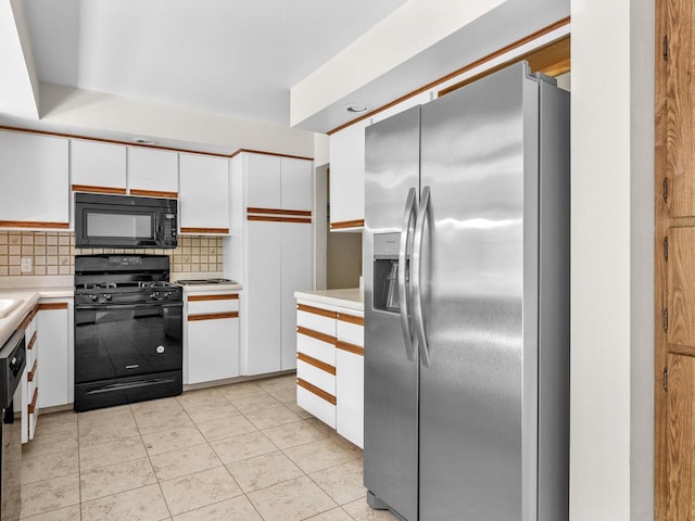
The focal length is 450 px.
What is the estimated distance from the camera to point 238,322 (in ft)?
13.7

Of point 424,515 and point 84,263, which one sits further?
point 84,263

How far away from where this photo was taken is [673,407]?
1407 millimetres

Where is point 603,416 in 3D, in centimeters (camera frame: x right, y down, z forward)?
(80, 49, 141)

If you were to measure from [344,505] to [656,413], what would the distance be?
4.65ft

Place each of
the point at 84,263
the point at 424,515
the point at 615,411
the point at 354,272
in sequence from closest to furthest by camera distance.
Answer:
the point at 615,411 < the point at 424,515 < the point at 84,263 < the point at 354,272

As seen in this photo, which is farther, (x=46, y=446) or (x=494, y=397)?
(x=46, y=446)

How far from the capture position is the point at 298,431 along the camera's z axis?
306cm

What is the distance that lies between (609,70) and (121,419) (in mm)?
3561

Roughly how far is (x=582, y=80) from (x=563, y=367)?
96cm

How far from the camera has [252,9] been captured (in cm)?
232

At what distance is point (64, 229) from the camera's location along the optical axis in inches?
141

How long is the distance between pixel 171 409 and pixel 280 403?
2.77 feet

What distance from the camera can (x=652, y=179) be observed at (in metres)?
1.44

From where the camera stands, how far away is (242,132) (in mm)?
4117

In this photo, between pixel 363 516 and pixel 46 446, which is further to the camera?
pixel 46 446

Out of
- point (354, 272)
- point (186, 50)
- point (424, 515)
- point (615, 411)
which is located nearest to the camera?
point (615, 411)

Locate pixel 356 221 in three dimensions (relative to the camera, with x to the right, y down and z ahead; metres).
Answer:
(0.06, -0.27, 3.18)

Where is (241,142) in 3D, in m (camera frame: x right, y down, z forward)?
(-0.96, -1.07, 4.11)

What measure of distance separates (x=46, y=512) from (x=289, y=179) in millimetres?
3114

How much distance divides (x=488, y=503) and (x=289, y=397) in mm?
2458

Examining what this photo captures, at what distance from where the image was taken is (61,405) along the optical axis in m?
3.41

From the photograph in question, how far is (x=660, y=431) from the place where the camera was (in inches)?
56.5
